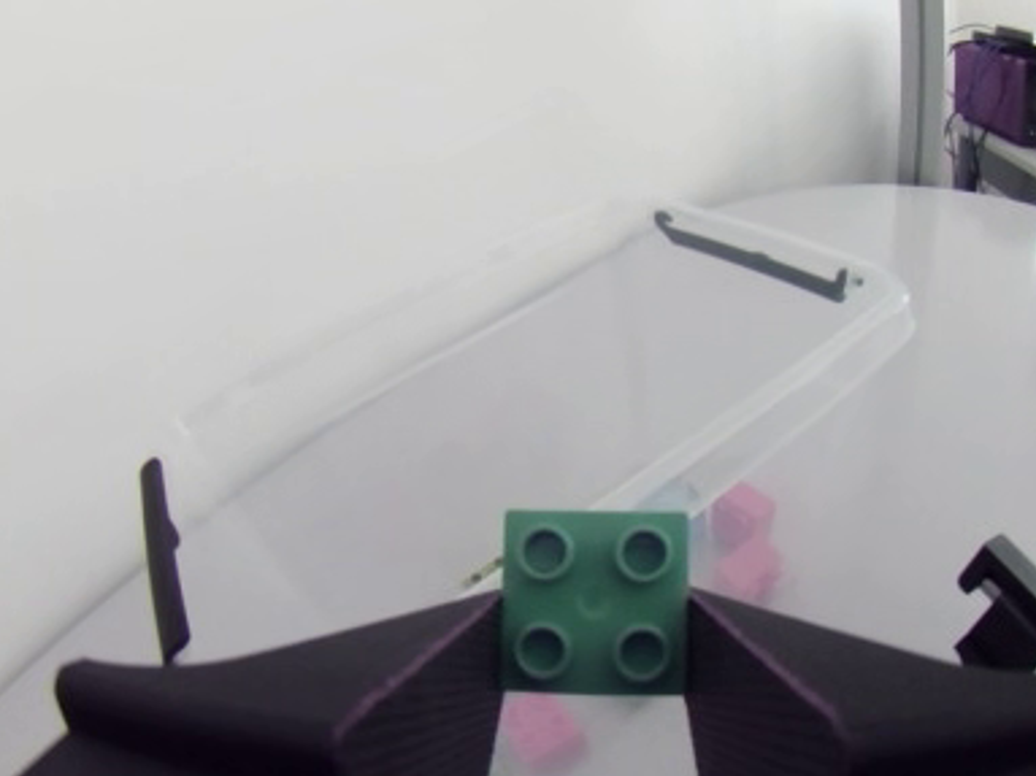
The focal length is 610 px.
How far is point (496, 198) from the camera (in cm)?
55.7
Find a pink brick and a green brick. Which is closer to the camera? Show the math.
Pink brick: pixel (745, 504), depth ≈ 32.8 cm
Green brick: pixel (596, 566), depth ≈ 9.7 cm
Comparison: 9.7 < 32.8
Closer: green brick
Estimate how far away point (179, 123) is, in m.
0.318
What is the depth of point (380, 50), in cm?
40.5
